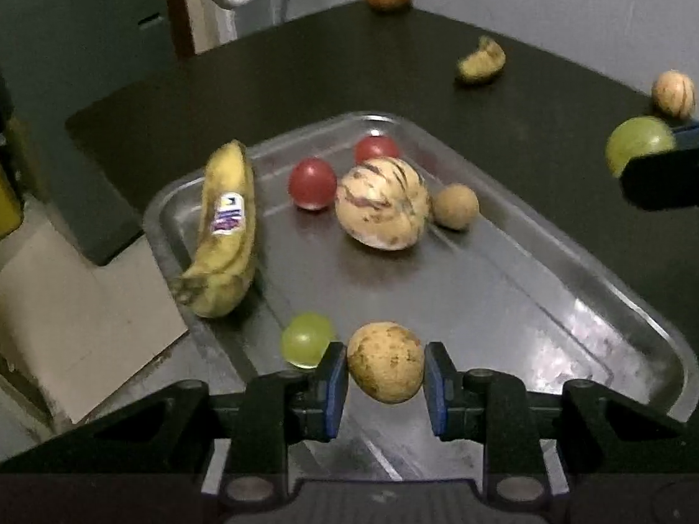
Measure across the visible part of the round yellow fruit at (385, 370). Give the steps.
True size ≈ 2.8 cm
Edge pixels: (385, 321), (385, 403)
Size in pixels = 403 - 321 = 82 px
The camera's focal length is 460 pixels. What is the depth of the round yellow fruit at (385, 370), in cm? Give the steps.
Distance = focal length × true size / size in pixels = 460 × 2.8 / 82 = 15.7 cm
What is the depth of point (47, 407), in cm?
86.4
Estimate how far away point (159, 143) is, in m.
0.34
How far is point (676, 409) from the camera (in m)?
0.18
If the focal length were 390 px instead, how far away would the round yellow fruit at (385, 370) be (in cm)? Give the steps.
Distance = focal length × true size / size in pixels = 390 × 2.8 / 82 = 13.3 cm
